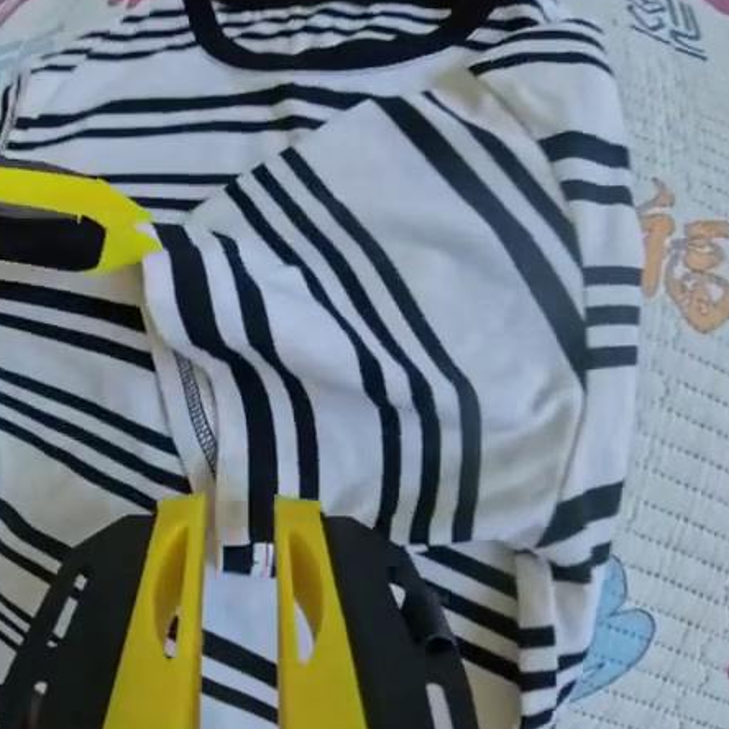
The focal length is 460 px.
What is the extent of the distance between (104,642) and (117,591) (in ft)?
0.042

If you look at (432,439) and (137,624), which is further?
(432,439)

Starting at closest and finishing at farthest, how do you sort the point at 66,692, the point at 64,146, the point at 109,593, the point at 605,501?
the point at 66,692 → the point at 109,593 → the point at 605,501 → the point at 64,146

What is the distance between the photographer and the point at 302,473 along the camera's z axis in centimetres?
18.9

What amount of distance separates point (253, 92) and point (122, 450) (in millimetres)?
218

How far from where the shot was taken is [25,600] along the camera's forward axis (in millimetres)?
209

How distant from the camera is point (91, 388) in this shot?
22.9 centimetres

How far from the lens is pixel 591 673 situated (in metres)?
0.172

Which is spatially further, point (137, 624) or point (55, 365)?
point (55, 365)

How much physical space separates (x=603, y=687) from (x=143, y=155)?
0.374 meters

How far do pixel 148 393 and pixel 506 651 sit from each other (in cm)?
21.3

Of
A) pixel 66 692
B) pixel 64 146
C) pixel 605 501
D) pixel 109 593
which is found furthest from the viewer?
pixel 64 146

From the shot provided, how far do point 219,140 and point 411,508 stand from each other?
21.9cm

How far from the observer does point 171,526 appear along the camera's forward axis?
3.62 inches

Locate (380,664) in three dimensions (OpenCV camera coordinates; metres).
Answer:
(0.005, 0.049, 0.067)

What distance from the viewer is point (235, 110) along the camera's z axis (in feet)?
0.821

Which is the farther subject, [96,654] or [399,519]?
[399,519]

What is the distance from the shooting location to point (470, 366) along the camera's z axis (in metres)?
0.198

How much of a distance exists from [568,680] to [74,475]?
277 millimetres

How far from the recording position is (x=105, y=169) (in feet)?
0.849

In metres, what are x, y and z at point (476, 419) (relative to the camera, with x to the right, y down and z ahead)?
(0.047, 0.021, 0.195)

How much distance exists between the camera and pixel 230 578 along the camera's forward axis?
0.631 ft

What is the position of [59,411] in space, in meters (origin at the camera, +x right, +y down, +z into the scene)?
(-0.176, 0.019, 0.231)
